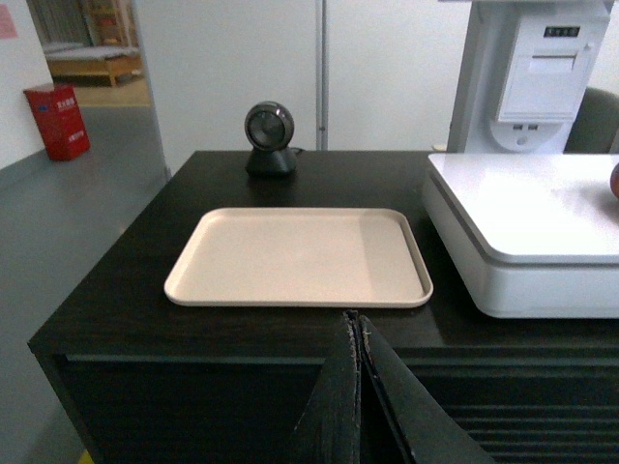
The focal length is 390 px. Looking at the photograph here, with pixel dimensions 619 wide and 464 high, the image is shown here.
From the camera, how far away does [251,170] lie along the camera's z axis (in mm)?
757

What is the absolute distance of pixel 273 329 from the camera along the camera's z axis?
0.406 meters

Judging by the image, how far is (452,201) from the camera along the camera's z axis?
18.92 inches

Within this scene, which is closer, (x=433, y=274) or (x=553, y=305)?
(x=553, y=305)

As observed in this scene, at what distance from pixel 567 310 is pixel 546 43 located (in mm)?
405

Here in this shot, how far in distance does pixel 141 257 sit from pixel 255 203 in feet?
0.690

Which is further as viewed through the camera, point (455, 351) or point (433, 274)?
point (433, 274)

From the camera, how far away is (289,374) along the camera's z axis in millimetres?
398

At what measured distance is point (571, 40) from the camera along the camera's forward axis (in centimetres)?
55.7

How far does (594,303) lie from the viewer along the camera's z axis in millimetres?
379

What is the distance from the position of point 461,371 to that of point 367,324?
1.134 ft

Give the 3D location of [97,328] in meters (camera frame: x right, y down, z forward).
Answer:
(-0.234, 0.093, 0.408)

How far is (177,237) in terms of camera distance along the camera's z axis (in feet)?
1.859

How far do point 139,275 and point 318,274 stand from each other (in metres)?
0.224

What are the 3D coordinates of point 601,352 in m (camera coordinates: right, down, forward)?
(0.276, 0.110, 0.379)

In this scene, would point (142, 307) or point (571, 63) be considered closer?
point (142, 307)

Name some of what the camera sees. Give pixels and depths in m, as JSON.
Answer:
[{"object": "tray", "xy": [299, 256], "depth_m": 0.519}]

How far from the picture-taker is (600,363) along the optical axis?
0.382 meters
